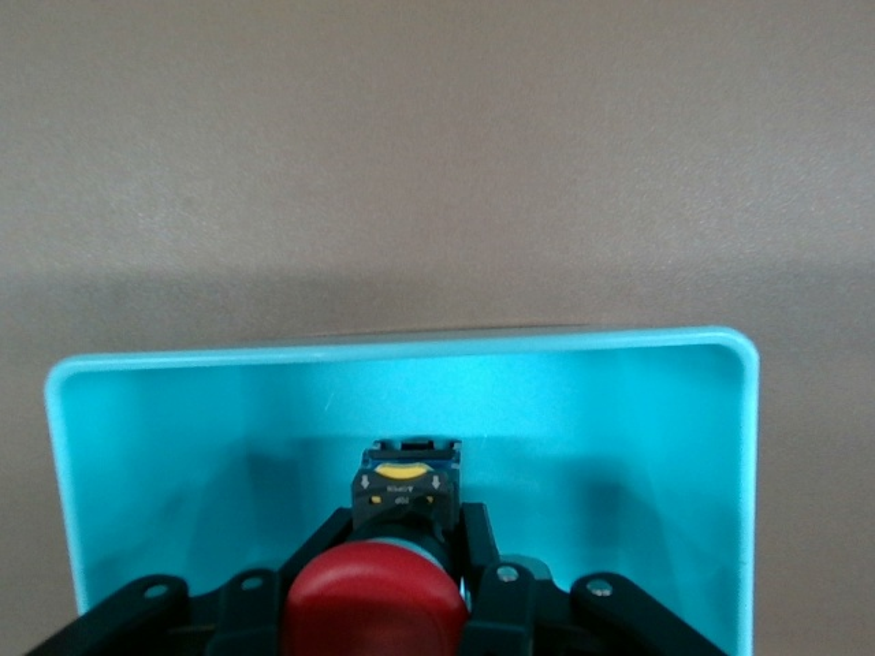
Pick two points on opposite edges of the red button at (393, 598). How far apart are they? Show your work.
Actual span ~ 3.5 cm
Opposite edges: (286, 598), (461, 598)
Span in pixels = 461 - 286 = 175 px
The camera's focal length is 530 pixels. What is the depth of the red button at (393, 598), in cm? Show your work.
Depth = focal length * actual span / span in pixels = 530 * 3.5 / 175 = 10.6 cm
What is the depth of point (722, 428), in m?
0.112
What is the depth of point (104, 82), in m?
0.170
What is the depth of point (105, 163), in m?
0.174
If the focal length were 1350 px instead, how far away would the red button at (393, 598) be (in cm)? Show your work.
Depth = focal length * actual span / span in pixels = 1350 * 3.5 / 175 = 27.0 cm
